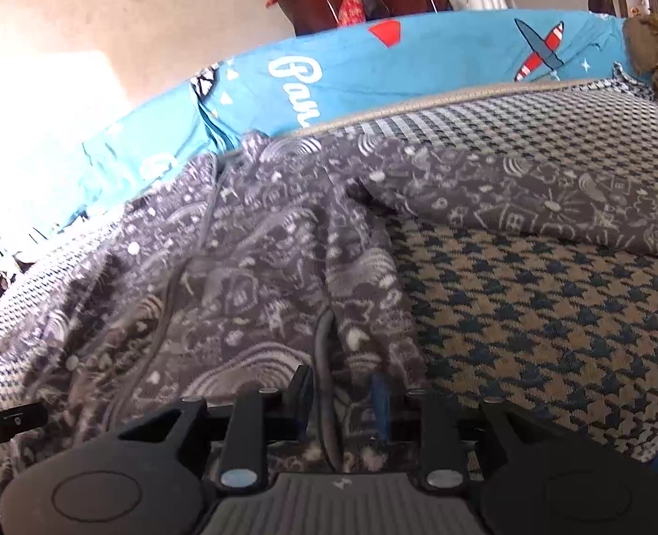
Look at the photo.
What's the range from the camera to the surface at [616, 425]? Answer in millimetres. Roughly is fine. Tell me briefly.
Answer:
Maybe 116 millimetres.
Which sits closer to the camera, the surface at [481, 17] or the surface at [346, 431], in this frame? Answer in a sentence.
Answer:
The surface at [346, 431] is nearer.
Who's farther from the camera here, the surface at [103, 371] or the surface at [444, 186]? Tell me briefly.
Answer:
Looks like the surface at [444, 186].
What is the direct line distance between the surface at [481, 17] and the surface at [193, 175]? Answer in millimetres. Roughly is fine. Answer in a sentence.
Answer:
I'd say 563 millimetres.
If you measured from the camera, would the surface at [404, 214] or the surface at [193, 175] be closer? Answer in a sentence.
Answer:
The nearer one is the surface at [404, 214].
